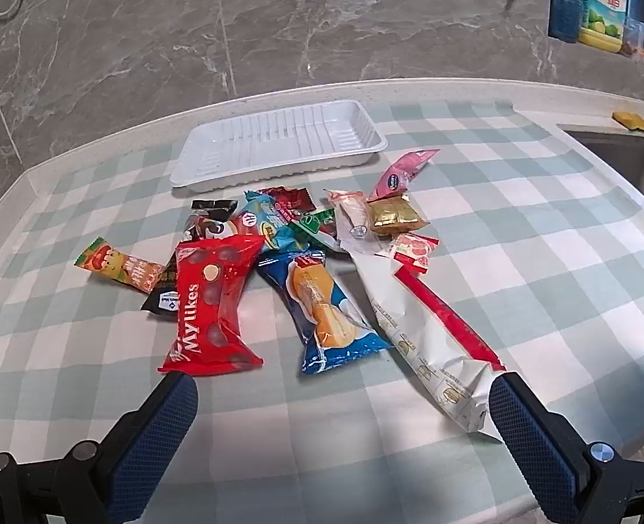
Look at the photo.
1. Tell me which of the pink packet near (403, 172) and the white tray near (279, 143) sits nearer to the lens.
The pink packet
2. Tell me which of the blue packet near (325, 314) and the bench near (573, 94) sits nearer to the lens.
The blue packet
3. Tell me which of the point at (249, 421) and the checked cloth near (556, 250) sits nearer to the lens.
The point at (249, 421)
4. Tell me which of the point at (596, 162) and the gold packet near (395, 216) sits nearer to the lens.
The gold packet near (395, 216)
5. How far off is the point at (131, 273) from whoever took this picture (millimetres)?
Approx. 346 millimetres
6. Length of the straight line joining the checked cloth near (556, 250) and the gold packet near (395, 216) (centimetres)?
Approx. 19.7 centimetres
